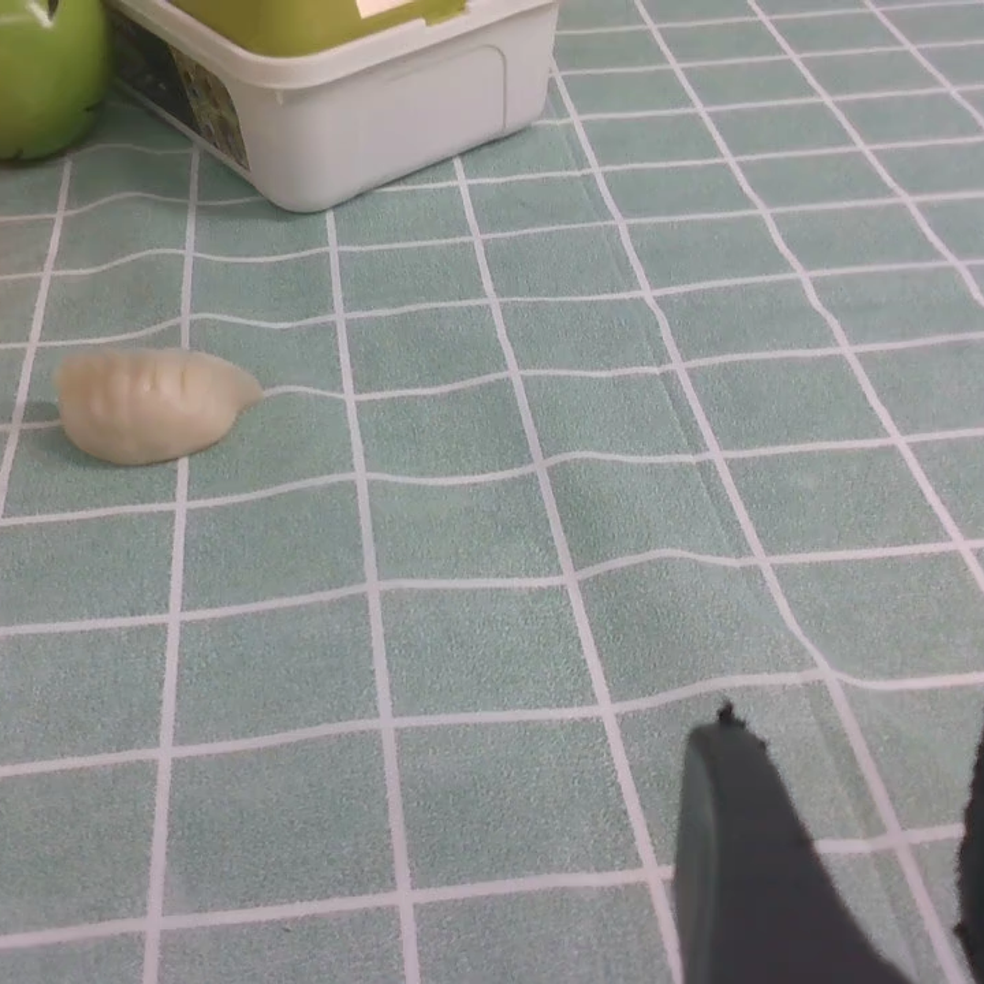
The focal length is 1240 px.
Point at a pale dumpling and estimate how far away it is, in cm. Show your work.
Location: (153, 401)
Endpoints: (58, 409), (254, 403)
Size in pixels = √((254 - 58)² + (409 - 403)²) = 196 px
Actual size ≈ 5.3 cm
Depth = focal length · actual size / size in pixels = 1240 · 5.3 / 196 = 33.5 cm
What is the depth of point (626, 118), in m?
0.474
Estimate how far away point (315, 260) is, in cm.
40.8
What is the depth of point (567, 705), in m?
0.269
